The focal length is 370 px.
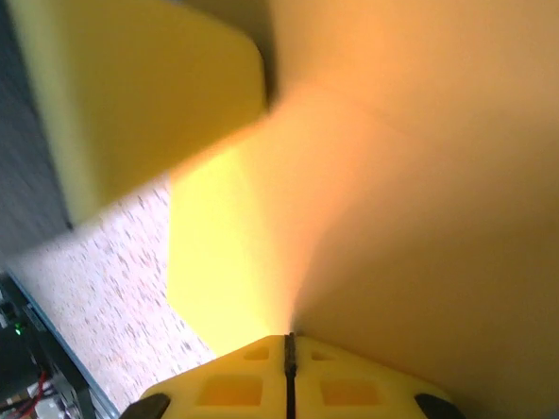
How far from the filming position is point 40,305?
0.333 metres

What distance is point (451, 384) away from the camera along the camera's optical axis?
65mm

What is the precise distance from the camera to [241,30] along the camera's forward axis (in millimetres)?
73

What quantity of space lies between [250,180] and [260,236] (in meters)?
0.014

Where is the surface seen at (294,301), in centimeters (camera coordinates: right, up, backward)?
(0.4, -2.2, -8.8)

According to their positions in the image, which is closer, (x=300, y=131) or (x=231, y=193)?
(x=300, y=131)

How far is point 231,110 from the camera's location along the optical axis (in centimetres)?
6.5

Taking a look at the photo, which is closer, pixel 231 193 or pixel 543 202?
pixel 543 202

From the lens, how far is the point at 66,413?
36.0 cm

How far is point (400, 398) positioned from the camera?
6.0cm

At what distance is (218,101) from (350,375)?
0.056 meters

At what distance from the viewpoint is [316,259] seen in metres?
0.079

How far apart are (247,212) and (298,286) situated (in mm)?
21

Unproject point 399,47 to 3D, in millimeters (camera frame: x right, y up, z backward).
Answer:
(18, 24, -54)

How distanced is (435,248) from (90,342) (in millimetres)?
254

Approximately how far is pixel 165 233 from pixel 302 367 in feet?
0.229

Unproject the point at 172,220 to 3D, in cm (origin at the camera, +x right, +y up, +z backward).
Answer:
(-3.4, -0.3, -11.6)

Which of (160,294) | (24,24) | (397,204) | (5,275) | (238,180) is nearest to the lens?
(24,24)

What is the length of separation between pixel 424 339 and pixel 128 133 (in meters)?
0.060

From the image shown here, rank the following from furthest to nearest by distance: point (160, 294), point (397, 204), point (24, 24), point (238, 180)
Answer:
point (160, 294) → point (238, 180) → point (397, 204) → point (24, 24)

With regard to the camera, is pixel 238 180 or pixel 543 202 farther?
pixel 238 180

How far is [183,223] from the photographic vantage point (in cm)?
11.2

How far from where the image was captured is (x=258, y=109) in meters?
0.070
